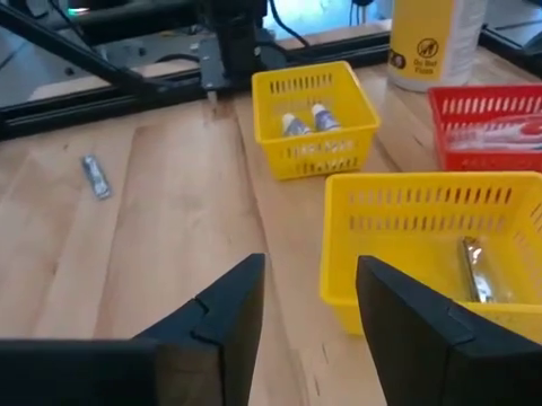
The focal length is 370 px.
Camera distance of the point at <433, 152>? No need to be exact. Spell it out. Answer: fifteen inches
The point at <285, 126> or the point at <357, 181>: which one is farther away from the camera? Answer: the point at <285, 126>
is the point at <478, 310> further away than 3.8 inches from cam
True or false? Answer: true
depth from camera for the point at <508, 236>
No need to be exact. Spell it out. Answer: eleven inches
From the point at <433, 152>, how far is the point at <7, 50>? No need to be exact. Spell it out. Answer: one hundred fifty-nine inches
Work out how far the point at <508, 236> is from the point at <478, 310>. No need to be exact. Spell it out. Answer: five inches
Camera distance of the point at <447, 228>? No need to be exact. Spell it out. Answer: eleven inches
